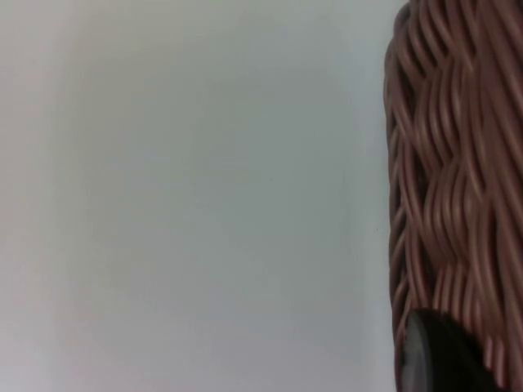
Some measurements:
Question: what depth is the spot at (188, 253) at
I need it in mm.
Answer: 370mm

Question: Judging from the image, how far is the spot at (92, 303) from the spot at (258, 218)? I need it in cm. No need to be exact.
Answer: 13cm

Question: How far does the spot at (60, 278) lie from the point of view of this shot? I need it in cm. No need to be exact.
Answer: 34cm

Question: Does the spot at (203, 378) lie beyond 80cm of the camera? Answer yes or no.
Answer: no

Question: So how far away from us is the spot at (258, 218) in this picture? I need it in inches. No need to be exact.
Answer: 15in

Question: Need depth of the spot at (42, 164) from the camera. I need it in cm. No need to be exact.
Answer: 36cm

